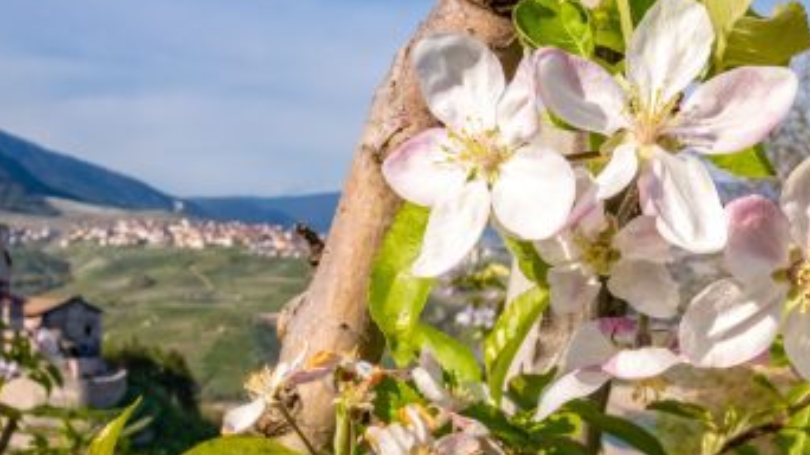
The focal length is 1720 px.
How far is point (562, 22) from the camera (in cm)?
32.6
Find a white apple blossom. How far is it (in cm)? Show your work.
Location: (669, 117)
Edges: (555, 48), (725, 238)
Apparent size = √((725 − 555)² + (238 − 48)²) = 255 px
Actual size ≈ 4.8 cm
Depth = focal length × actual size / apparent size = 1720 × 4.8 / 255 = 32.4 cm
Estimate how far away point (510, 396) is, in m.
0.33
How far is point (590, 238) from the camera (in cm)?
32.5
